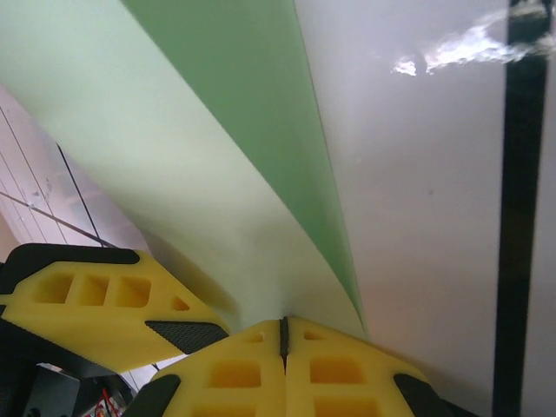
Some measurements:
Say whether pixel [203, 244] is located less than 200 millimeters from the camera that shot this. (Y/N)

Y.

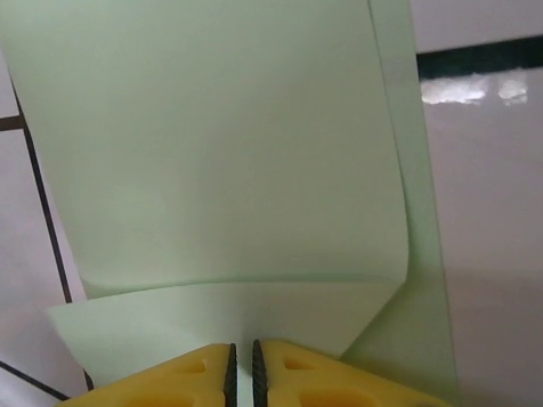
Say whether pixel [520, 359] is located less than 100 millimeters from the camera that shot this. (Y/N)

Y.

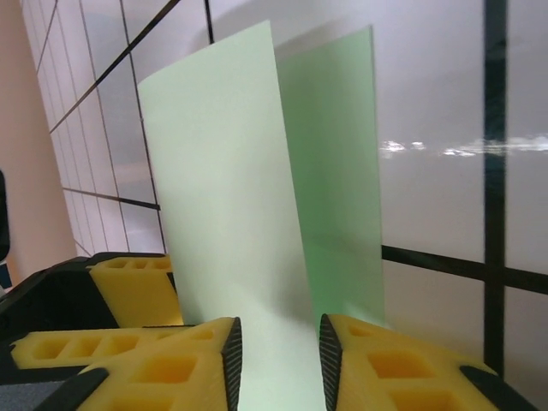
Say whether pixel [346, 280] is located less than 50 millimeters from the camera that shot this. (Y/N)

N.

